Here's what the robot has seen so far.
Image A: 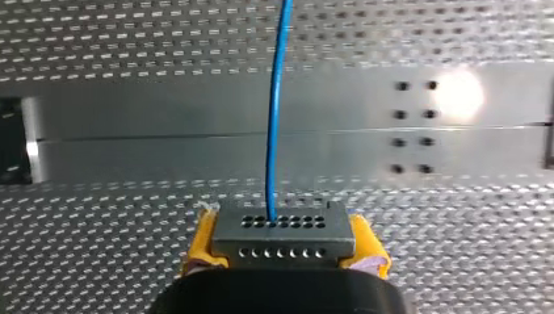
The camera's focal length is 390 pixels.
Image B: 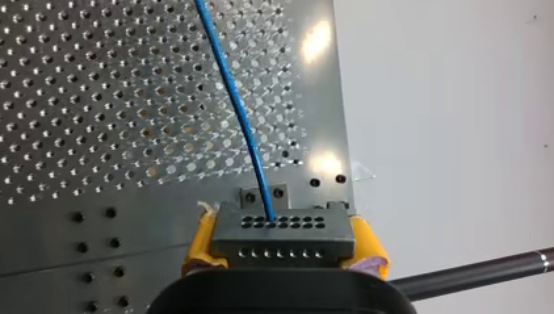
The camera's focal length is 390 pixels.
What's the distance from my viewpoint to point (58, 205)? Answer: 15.2 inches
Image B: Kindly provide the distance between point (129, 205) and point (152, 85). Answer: 4.9 inches
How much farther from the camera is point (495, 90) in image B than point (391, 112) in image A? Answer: 30.2 inches
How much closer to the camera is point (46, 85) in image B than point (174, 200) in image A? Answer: 3.0 inches
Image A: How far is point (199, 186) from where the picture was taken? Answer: 18.0 inches
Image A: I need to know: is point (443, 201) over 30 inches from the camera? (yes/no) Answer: No
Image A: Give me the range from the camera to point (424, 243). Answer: 17.9 inches
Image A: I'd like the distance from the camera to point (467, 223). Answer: 17.7 inches
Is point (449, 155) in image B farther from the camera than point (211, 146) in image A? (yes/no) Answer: Yes
